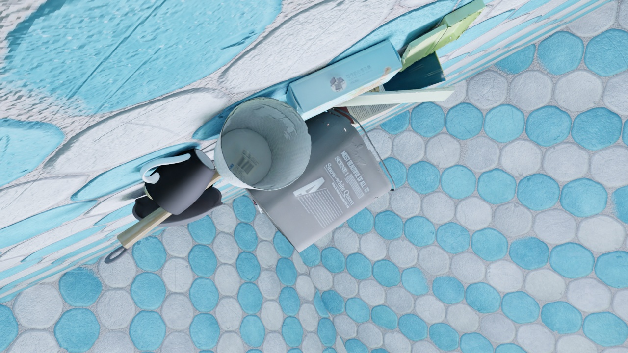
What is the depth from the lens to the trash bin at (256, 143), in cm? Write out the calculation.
Edge pixels: (215, 144), (311, 143)
Real span parallel to the image plane ≈ 15.1 cm
Span in the image = √((311 - 215)² + (144 - 143)²) = 96 px
Focal length ≈ 450 px
Distance = focal length · real span / span in the image = 450 · 15.1 / 96 = 70.8 cm
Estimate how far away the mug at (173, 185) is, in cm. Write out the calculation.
Edge pixels: (151, 199), (203, 152)
Real span parallel to the image plane ≈ 11.8 cm
Span in the image = √((203 - 151)² + (199 - 152)²) = 70 px
Distance = focal length · real span / span in the image = 450 · 11.8 / 70 = 75.9 cm
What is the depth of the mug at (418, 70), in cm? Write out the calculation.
Edge pixels: (383, 87), (441, 66)
Real span parallel to the image plane ≈ 12.9 cm
Span in the image = √((441 - 383)² + (87 - 66)²) = 62 px
Distance = focal length · real span / span in the image = 450 · 12.9 / 62 = 93.6 cm
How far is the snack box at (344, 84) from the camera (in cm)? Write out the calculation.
Edge pixels: (289, 104), (399, 54)
Real span parallel to the image plane ≈ 18.5 cm
Span in the image = √((399 - 289)² + (104 - 54)²) = 121 px
Distance = focal length · real span / span in the image = 450 · 18.5 / 121 = 68.8 cm
